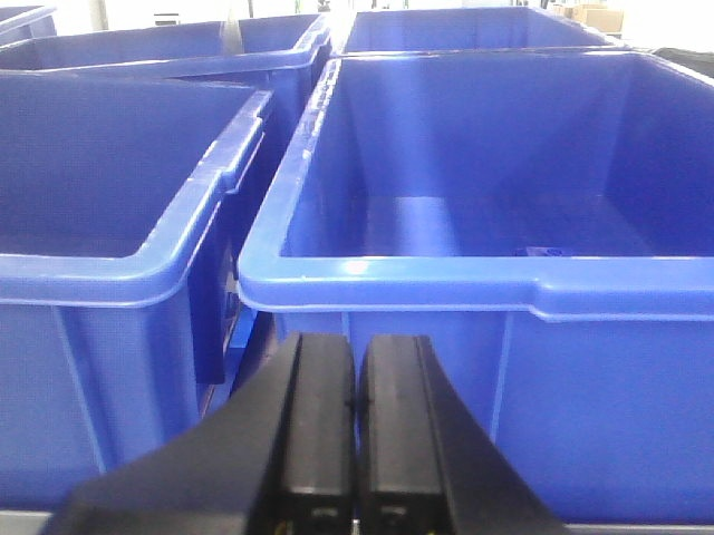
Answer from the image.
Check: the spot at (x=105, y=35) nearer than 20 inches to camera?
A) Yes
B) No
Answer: B
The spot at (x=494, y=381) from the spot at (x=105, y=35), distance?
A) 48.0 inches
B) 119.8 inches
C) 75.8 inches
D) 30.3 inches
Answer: D
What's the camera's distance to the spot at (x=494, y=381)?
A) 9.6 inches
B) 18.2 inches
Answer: A
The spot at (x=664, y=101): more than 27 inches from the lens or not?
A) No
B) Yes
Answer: A
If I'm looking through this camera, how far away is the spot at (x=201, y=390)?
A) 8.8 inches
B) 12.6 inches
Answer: B
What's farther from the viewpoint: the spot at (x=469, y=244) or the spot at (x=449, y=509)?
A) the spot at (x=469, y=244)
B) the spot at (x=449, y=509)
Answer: A
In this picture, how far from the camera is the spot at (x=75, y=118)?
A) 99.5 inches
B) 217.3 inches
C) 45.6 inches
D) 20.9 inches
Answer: D
